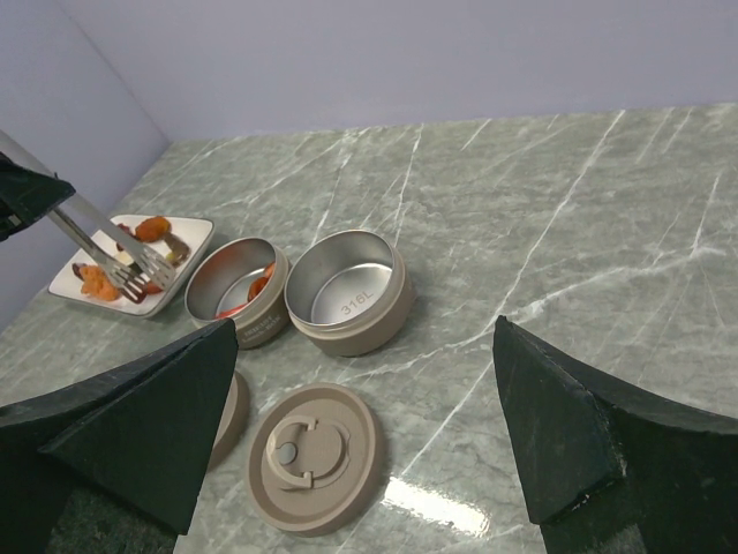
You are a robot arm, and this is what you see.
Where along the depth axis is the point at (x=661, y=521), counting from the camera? About 63 mm
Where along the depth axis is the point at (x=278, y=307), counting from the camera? About 446 mm
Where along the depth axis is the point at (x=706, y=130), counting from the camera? About 437 mm
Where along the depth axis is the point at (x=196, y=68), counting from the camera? About 716 mm
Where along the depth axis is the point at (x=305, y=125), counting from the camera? About 715 mm
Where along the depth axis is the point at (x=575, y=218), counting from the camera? About 426 mm
